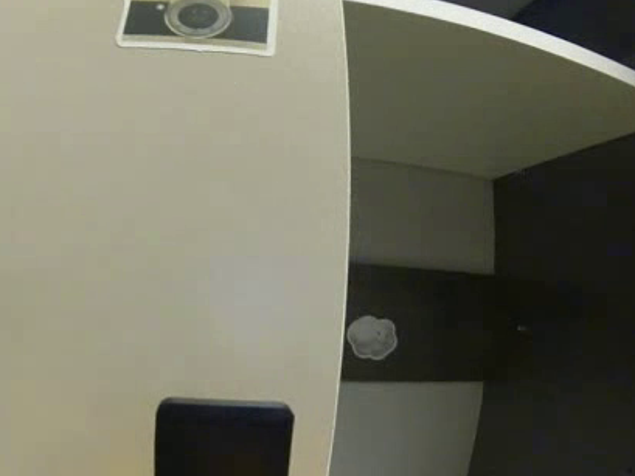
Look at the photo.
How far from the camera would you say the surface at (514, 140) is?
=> roughly 0.372 m
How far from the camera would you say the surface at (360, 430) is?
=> roughly 0.443 m
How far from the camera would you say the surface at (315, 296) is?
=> roughly 0.142 m
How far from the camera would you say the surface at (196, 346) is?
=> roughly 0.131 m
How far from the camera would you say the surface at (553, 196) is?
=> roughly 0.402 m
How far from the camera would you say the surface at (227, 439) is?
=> roughly 0.098 m
